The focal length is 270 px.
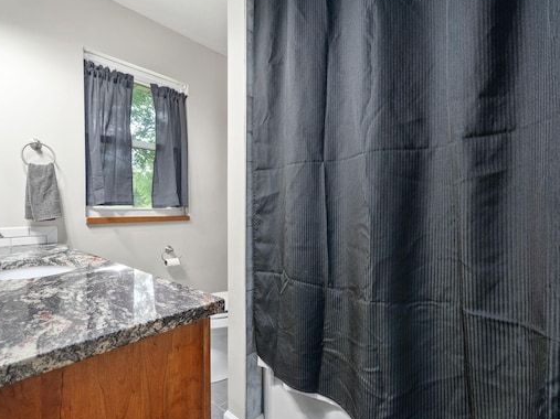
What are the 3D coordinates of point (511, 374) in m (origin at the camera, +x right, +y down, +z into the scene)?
(0.46, 0.33, 0.61)

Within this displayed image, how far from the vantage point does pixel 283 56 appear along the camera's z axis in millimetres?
1017

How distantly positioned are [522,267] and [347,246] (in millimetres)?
383

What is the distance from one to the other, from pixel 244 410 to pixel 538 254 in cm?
117

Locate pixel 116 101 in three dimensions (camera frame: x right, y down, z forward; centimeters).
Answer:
(-114, -75, 174)

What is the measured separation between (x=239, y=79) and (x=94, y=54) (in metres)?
1.23

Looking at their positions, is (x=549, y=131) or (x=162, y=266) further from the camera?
(x=162, y=266)

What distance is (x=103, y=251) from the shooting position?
5.62 feet

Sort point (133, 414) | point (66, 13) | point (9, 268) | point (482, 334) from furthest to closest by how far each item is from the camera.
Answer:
1. point (66, 13)
2. point (9, 268)
3. point (482, 334)
4. point (133, 414)

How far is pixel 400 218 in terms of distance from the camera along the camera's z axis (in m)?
0.74

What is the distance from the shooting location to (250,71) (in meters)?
1.14

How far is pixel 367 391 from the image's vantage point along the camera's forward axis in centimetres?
78

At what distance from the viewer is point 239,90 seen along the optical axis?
1154mm

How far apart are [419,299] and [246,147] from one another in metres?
0.81

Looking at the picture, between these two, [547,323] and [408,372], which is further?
[408,372]

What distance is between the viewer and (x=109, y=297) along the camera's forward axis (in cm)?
61

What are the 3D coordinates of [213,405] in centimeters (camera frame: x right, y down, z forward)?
(-36, 102, 142)

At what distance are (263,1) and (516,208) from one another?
1.09m

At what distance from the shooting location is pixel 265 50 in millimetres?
1053

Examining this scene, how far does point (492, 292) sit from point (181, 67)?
2.38 m

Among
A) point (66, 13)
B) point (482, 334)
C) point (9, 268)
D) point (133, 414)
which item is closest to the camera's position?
point (133, 414)

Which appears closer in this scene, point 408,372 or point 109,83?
point 408,372

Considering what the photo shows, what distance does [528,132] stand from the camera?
1.91ft
